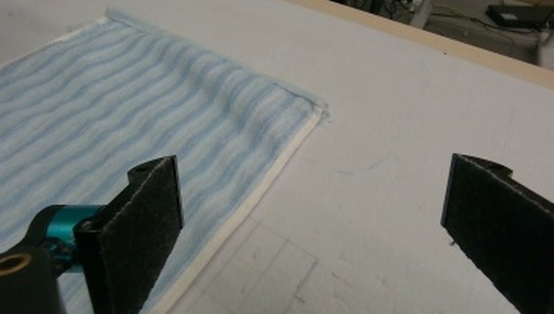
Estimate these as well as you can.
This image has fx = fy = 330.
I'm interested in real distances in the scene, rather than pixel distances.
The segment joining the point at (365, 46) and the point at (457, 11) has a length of 193.6 centimeters.
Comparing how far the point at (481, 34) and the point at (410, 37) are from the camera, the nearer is the point at (410, 37).
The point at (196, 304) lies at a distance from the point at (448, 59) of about 30.9 centimeters.
